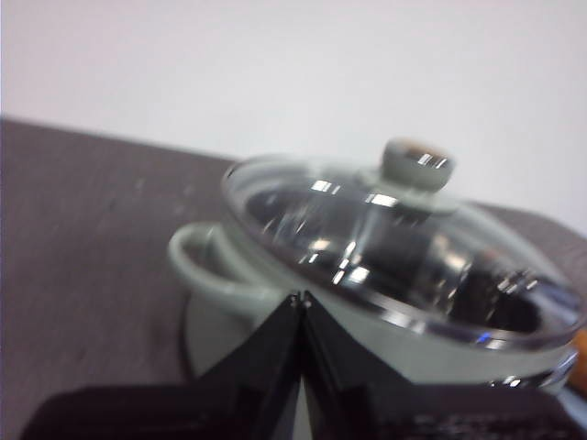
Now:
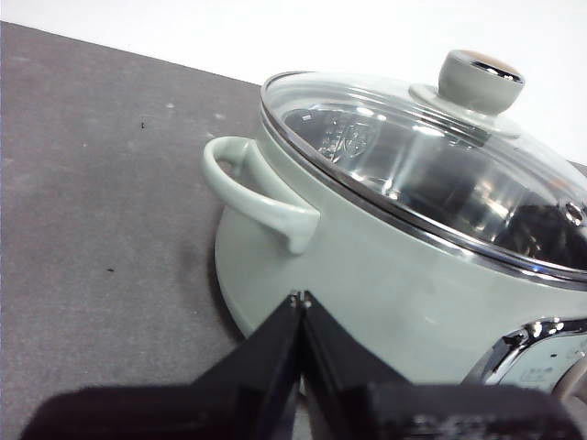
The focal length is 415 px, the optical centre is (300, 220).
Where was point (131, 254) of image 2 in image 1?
[100, 339]
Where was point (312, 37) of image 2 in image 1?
[274, 113]
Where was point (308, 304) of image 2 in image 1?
on the gripper
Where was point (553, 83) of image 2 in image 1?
[497, 145]
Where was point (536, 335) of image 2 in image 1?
hidden
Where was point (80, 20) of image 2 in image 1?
[51, 106]
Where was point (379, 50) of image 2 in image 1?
[337, 123]
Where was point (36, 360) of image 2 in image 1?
out of view
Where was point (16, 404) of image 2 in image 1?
out of view
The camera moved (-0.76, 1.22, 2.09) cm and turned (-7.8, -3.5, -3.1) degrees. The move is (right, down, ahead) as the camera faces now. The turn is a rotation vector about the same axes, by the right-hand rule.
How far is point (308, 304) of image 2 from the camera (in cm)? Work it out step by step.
Match in image 1: it moves with the camera, so can't triangulate
Estimated depth ≈ 11.8 cm
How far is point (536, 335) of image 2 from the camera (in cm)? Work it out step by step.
Match in image 1: hidden, so can't triangulate
Estimated depth ≈ 19.6 cm
